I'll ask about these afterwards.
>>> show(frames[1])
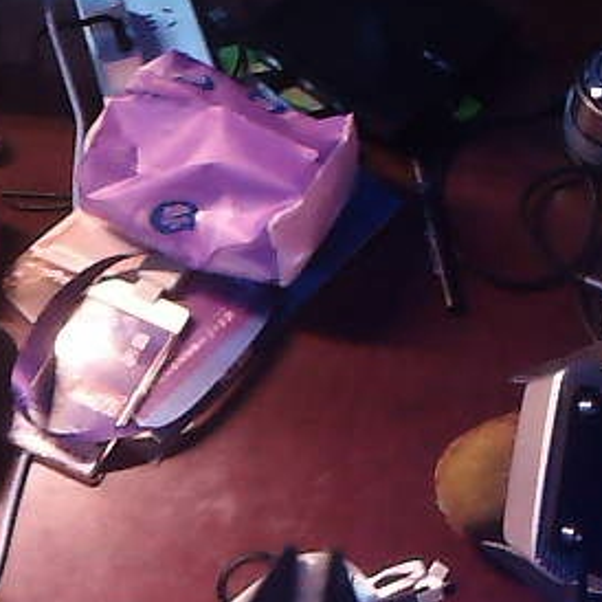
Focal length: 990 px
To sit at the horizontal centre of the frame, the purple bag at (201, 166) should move right.
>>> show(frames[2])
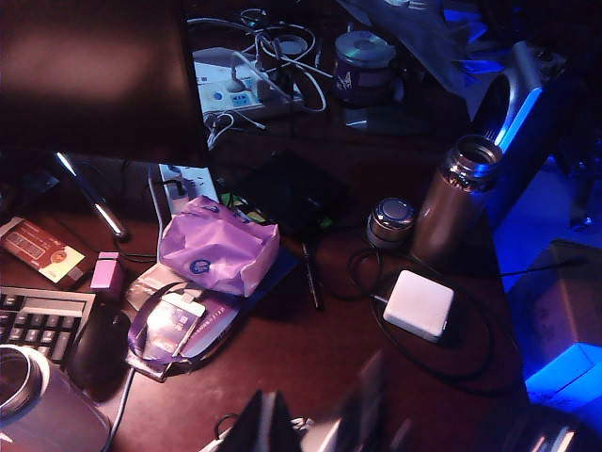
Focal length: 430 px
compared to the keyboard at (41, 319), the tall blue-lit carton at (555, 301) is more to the right in this shot.
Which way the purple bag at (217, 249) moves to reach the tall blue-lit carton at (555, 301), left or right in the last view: right.
